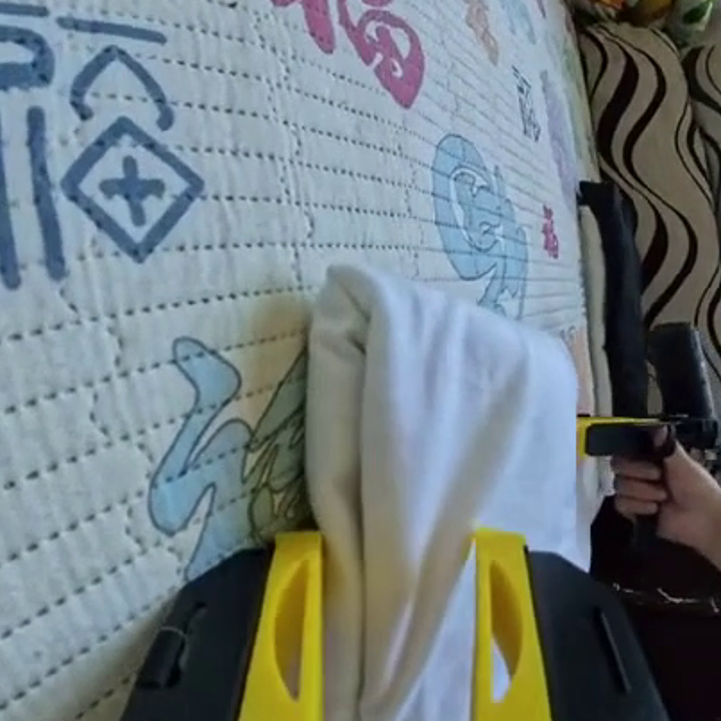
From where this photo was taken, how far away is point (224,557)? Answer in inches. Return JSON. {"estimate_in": 4.5}
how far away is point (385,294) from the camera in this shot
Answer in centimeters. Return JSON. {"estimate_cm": 13.8}
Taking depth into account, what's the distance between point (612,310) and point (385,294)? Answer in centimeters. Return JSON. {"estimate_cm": 49.9}
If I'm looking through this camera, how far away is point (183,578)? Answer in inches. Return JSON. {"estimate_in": 4.0}
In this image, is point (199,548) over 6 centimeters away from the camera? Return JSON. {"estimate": true}
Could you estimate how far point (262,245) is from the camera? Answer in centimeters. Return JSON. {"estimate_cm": 13.4}
